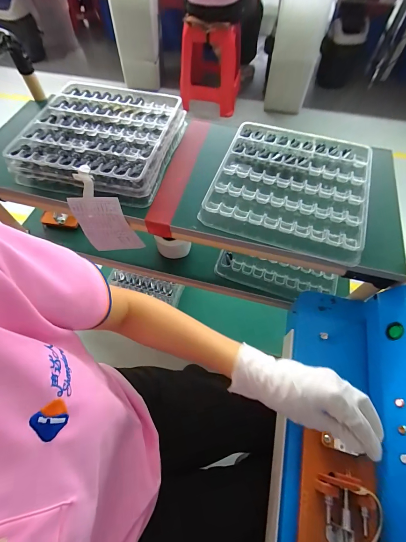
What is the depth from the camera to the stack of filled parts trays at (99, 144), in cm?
50.5
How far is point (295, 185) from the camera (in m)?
0.452
